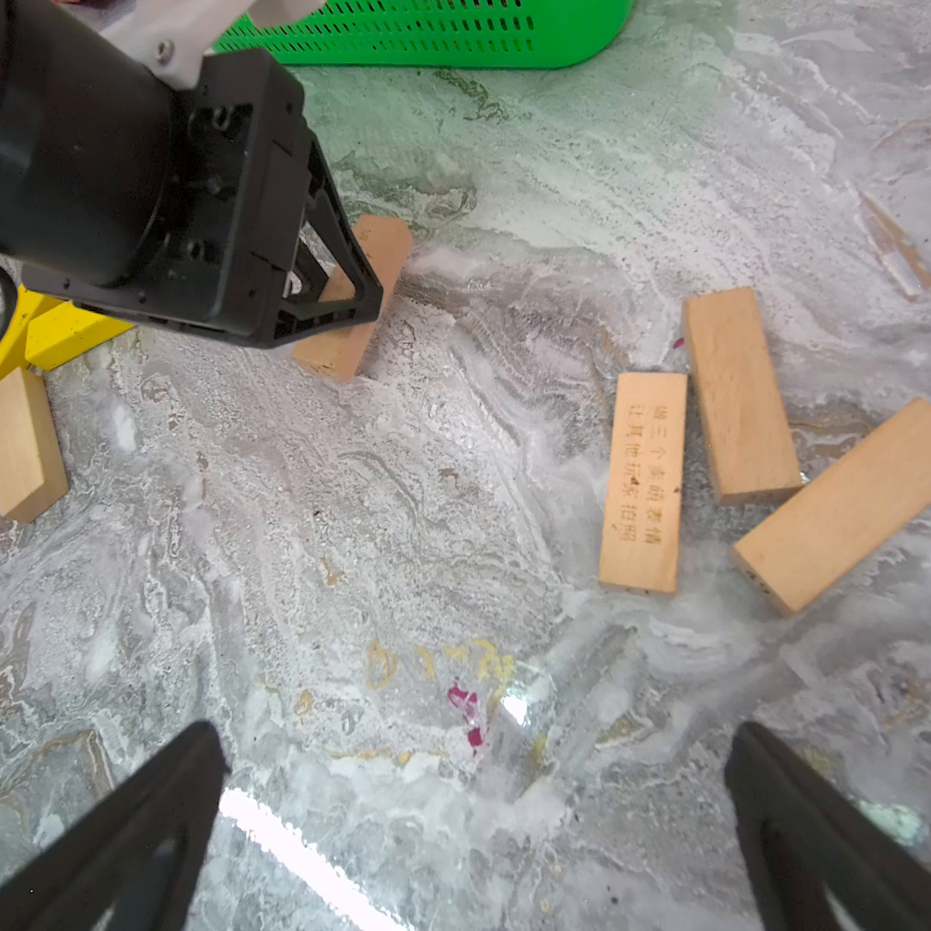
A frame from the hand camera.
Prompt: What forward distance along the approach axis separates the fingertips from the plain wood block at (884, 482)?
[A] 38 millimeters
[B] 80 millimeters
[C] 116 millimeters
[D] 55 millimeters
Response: [B] 80 millimeters

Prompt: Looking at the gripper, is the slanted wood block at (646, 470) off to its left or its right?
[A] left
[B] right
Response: [B] right

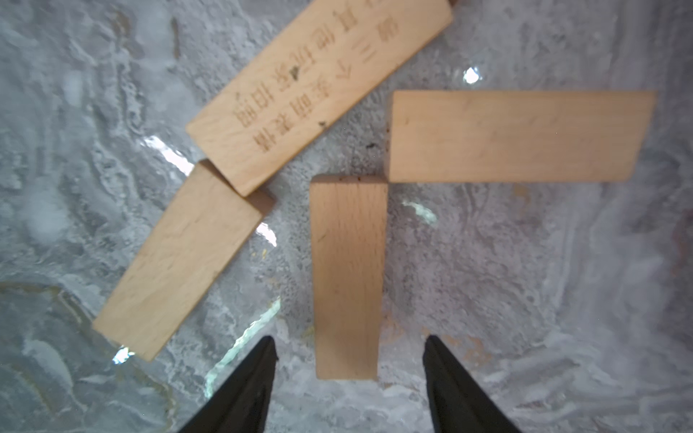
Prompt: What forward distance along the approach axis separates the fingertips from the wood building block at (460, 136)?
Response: 11 millimeters

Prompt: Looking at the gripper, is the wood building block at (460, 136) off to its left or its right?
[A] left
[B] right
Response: [B] right

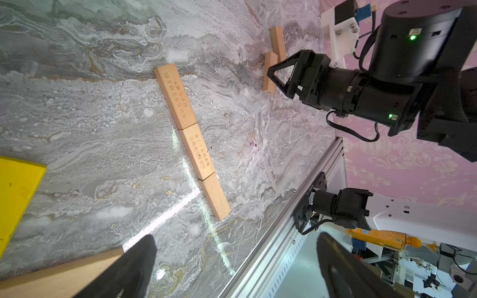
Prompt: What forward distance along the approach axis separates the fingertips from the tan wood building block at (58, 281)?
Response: 20 millimeters

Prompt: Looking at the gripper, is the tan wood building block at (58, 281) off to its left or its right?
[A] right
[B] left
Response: [B] left

